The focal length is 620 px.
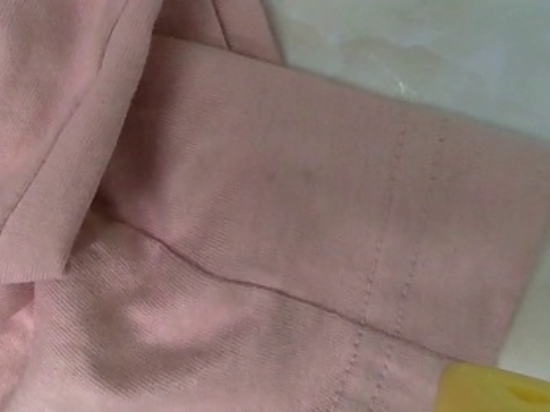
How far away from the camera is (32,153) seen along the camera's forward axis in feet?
0.400

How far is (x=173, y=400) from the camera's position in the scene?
133 mm

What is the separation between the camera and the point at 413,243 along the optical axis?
12.5 centimetres

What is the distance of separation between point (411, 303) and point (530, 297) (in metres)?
0.021

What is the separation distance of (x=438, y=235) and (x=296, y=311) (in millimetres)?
32

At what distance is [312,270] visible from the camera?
0.431ft

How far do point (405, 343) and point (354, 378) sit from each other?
0.043 feet

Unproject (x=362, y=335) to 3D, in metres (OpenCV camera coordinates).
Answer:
(0.017, 0.026, 0.131)

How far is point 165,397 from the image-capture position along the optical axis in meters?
0.133

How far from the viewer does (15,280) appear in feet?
0.412

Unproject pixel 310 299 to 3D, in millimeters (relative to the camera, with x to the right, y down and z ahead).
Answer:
(7, 19, 132)

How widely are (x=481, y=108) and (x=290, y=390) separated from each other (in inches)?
2.71

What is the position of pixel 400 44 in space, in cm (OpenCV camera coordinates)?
(2.4, -3.1, 12.0)

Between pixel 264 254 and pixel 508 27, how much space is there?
63mm

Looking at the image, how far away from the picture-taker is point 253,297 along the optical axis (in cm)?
13.2

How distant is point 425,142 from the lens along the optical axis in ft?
0.391

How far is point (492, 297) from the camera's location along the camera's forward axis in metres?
0.122

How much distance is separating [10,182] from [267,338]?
0.063 metres
